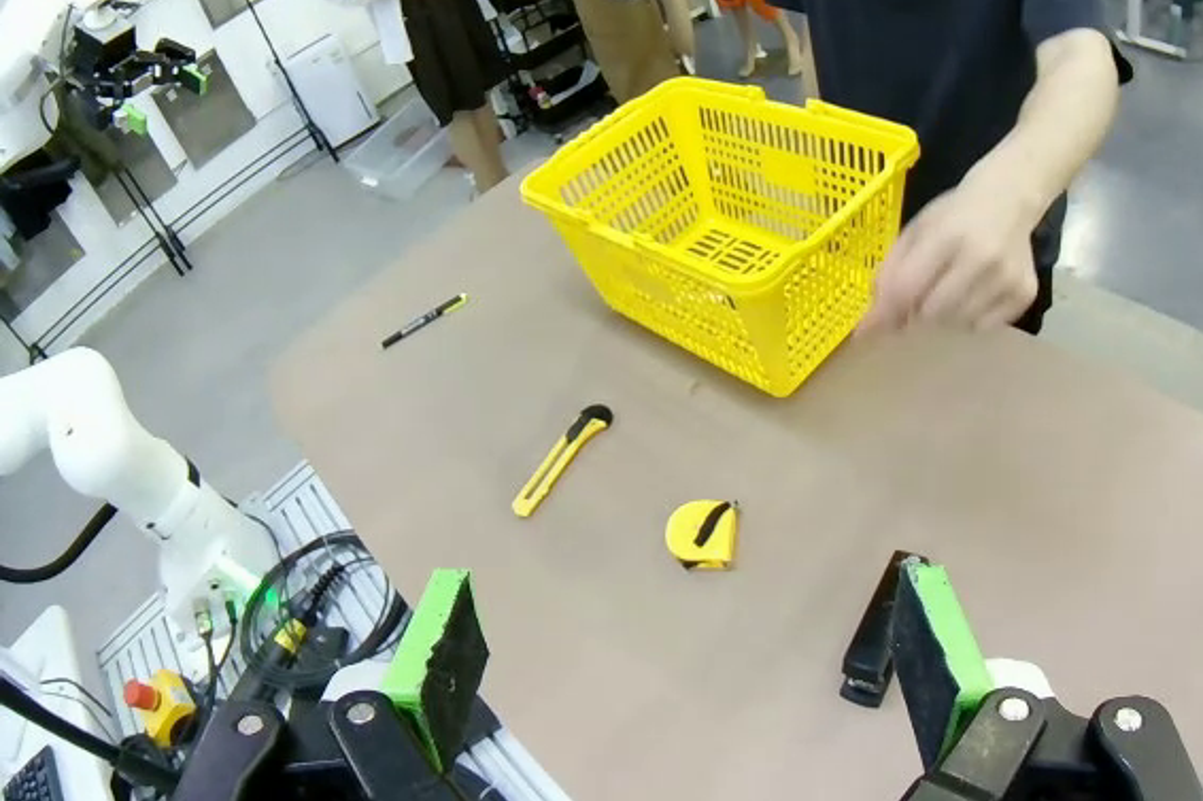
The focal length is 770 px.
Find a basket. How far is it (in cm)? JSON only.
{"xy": [730, 217], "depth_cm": 95.5}
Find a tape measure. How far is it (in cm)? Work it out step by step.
Location: (702, 530)
Opposite edges: (666, 534), (736, 534)
Apparent size = 736 − 666 = 70 px
Real size ≈ 6.1 cm
Depth = focal length × real size ÷ apparent size = 770 × 6.1 ÷ 70 = 67.1 cm
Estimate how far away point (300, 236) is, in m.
3.29
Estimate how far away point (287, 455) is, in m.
2.25
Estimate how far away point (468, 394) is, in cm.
87.7
